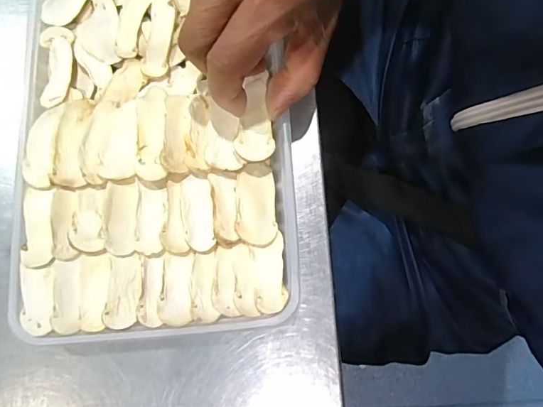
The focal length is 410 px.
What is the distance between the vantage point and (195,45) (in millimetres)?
192

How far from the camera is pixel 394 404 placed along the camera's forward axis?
0.958 m

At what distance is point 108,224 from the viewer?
234 mm

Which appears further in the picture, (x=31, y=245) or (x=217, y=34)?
(x=31, y=245)

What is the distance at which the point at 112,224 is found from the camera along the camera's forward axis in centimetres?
23.5

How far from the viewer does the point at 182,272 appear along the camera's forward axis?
238 mm

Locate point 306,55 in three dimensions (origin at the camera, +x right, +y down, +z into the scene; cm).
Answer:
(1.9, -8.3, 21.9)

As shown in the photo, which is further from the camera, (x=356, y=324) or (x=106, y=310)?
(x=356, y=324)

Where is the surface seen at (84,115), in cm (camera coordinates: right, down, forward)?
(-11.3, -5.4, 24.6)

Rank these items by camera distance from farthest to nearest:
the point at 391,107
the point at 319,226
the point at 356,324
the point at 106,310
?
the point at 356,324 > the point at 391,107 > the point at 319,226 > the point at 106,310

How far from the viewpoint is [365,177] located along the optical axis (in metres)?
0.355

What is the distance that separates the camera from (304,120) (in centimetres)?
27.2

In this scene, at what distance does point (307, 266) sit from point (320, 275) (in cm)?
1.1

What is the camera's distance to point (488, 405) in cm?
96.0

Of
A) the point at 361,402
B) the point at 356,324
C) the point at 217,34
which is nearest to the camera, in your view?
the point at 217,34

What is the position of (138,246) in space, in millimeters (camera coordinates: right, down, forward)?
(-74, 23, 236)

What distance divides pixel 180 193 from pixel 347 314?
0.704ft

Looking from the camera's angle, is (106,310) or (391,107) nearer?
(106,310)

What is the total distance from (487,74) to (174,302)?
0.673ft

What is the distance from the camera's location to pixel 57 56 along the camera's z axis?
0.255 meters

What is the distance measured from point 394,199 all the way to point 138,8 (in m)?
0.241

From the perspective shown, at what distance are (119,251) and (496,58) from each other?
22.2 centimetres

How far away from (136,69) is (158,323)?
6.08 inches
